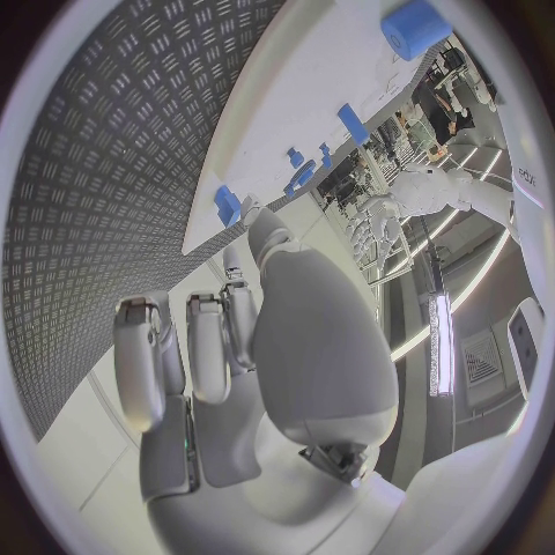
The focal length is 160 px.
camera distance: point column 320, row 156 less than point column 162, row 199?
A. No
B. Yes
A
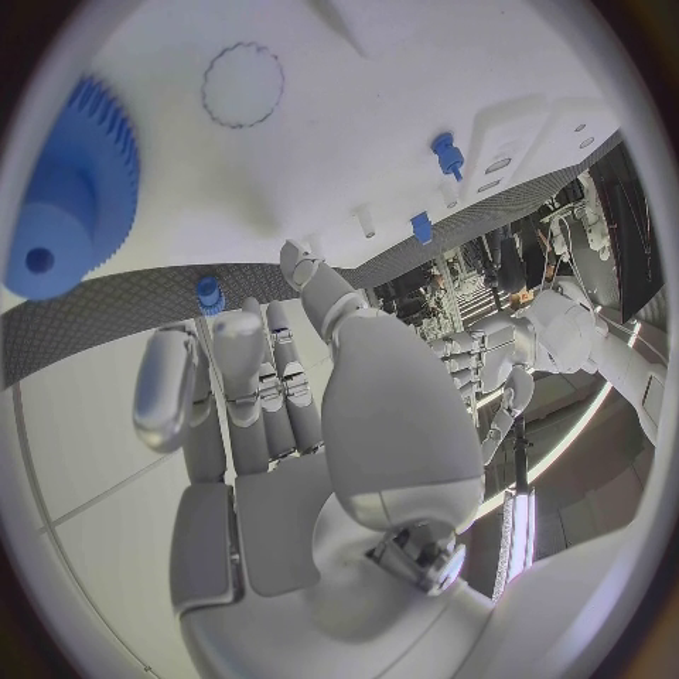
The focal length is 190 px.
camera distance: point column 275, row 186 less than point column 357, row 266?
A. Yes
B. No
A
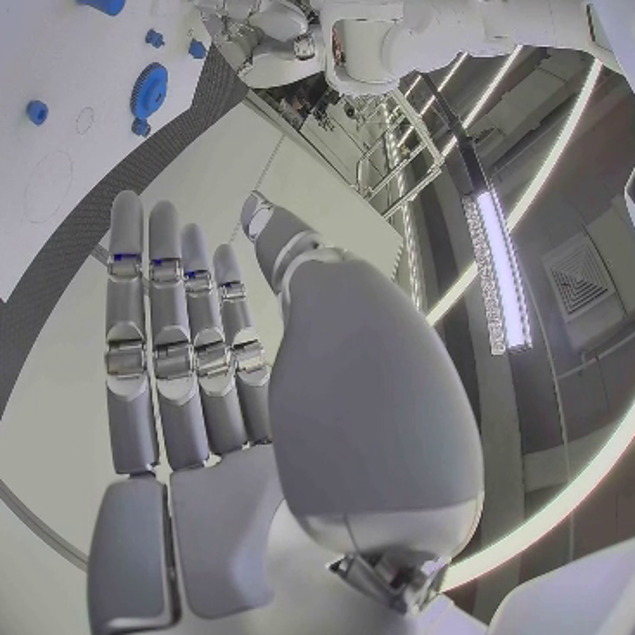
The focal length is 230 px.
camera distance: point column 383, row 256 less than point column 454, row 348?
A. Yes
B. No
A
